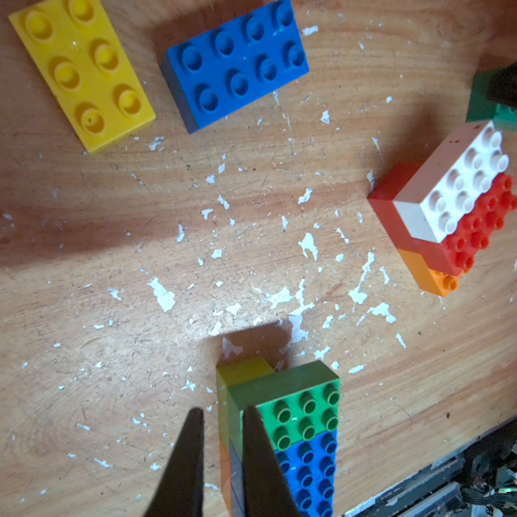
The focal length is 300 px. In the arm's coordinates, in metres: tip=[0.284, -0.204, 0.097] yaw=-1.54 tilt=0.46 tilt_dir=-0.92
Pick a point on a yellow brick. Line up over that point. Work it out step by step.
Yellow brick: at (67, 34)
Where the gripper would land: (169, 322)
Error right in the image: about -0.038 m
Error up in the image: about 0.121 m
Image right, in the arm's axes = (cos(yaw), sin(yaw)) = (cos(-1.54), sin(-1.54)) = (0.031, -1.000)
Image up, in the arm's axes = (-sin(yaw), cos(yaw)) = (1.000, 0.031)
Move = error right * image right + error up * image up = -0.038 * (0.031, -1.000) + 0.121 * (1.000, 0.031) = (0.120, 0.042) m
Target = tip + move = (0.284, -0.204) + (0.120, 0.042) = (0.404, -0.162) m
Distance to move = sqrt(0.120^2 + 0.042^2) = 0.127 m
Lined up already (within 0.02 m)? 0.127 >= 0.02, so no
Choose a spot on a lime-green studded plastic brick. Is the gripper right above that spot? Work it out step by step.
Lime-green studded plastic brick: at (295, 396)
Where the gripper would land: (169, 322)
Error right in the image: about 0.060 m
Error up in the image: about -0.035 m
Image right, in the arm's axes = (cos(yaw), sin(yaw)) = (cos(-1.54), sin(-1.54)) = (0.031, -1.000)
Image up, in the arm's axes = (-sin(yaw), cos(yaw)) = (1.000, 0.031)
Move = error right * image right + error up * image up = 0.060 * (0.031, -1.000) + (-0.035) * (1.000, 0.031) = (-0.033, -0.061) m
Target = tip + move = (0.284, -0.204) + (-0.033, -0.061) = (0.251, -0.265) m
Distance to move = sqrt((-0.033)^2 + (-0.061)^2) = 0.069 m
Lined up (within 0.02 m)? 0.069 >= 0.02, so no
